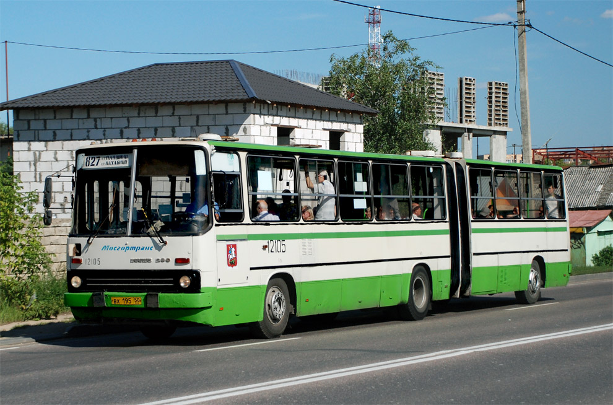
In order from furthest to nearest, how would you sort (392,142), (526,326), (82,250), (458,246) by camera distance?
(392,142) → (458,246) → (526,326) → (82,250)

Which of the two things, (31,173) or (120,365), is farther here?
(31,173)

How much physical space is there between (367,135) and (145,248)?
98.9 ft

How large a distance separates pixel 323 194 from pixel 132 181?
10.9 ft

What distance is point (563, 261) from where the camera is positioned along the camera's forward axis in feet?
65.1

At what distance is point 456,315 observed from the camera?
53.3 ft

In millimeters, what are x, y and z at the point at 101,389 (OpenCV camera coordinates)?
(-2053, 1867, 8258)

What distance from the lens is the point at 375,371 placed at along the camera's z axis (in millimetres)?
9148

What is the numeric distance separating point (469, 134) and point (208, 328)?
56453 mm

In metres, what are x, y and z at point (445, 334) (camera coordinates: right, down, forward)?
(2.14, 2.04, 12.71)

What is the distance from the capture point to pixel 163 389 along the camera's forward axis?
319 inches

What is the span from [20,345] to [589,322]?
926cm

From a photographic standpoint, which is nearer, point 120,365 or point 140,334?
point 120,365

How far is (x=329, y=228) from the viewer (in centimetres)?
1342

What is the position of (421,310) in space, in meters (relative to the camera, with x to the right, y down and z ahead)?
(2.16, 2.03, 15.52)

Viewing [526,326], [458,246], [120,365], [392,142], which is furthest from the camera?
[392,142]

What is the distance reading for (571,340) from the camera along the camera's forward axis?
11.9 metres

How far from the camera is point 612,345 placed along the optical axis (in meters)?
11.5

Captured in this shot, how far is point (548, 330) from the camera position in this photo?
13117mm

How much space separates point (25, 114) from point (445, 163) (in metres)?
13.8

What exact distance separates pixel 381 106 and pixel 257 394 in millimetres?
33051

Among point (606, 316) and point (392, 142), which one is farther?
point (392, 142)

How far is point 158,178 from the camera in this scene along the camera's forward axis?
1139cm
